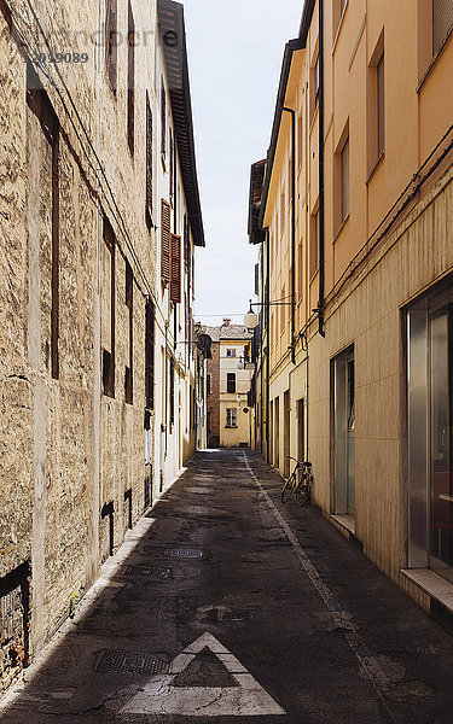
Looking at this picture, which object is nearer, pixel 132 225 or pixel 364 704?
pixel 364 704

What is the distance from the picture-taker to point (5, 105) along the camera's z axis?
431 centimetres

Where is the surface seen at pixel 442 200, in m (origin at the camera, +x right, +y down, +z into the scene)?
(1.63, -1.22, 5.80)

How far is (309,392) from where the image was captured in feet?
49.6

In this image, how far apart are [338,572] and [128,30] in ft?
26.1

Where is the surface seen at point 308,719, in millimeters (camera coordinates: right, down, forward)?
(434, 1894, 4059)

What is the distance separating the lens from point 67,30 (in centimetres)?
605

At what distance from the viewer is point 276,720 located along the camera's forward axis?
4039mm

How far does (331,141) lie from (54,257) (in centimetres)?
779

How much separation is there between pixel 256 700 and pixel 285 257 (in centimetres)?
1811

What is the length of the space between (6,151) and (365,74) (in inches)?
249

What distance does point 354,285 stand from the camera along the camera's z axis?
972 cm

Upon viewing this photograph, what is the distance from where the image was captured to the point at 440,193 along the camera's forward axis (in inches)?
230

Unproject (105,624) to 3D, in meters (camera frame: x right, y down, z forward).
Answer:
(-0.93, 2.03, 5.92)

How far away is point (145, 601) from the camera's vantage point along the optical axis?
6.69 metres

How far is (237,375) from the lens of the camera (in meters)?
70.3

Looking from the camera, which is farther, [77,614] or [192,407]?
[192,407]

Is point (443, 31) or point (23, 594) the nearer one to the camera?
point (23, 594)

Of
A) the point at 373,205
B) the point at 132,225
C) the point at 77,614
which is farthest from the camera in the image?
the point at 132,225

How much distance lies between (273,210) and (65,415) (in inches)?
895

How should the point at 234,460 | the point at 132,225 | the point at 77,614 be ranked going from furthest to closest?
1. the point at 234,460
2. the point at 132,225
3. the point at 77,614

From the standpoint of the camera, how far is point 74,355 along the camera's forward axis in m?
6.37

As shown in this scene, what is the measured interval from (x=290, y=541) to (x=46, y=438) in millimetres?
5464
